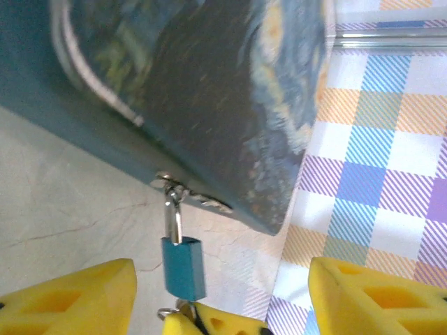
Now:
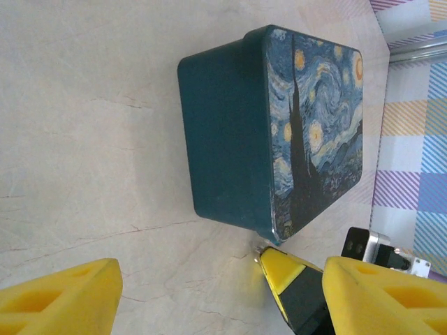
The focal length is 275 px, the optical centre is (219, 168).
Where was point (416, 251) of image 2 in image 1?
[329, 236]
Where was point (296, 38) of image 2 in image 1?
out of view
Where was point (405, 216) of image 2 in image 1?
[324, 202]
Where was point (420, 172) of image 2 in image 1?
[343, 160]
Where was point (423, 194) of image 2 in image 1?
[343, 182]
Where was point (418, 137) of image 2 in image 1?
[346, 127]
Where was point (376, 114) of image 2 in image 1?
hidden
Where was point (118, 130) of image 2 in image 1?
out of view
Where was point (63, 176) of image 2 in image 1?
out of view
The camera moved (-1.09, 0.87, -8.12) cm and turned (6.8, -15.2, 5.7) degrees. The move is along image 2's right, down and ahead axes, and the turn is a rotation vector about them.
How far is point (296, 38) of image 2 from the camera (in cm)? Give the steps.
Match in image 1: out of view, so can't triangulate
Estimated depth ≈ 16.6 cm
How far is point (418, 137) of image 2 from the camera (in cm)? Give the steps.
Match in image 1: (346, 127)
Lens distortion: small
With the camera's turn undone = (346, 127) rotated by (-6.8, 15.2, -5.7) degrees = (442, 137)
Disparity in x = 442 - 418 = 24 px
Pixels from centre = 442 - 219 = 223 px
Depth = (focal length · move right - pixels from centre · move ahead) / disparity = (275 · (-1.09) - 223 · (-8.12)) / 24 = (-299.75 - (-1810.76)) / 24 = 1511.01 / 24 = 63.0 cm
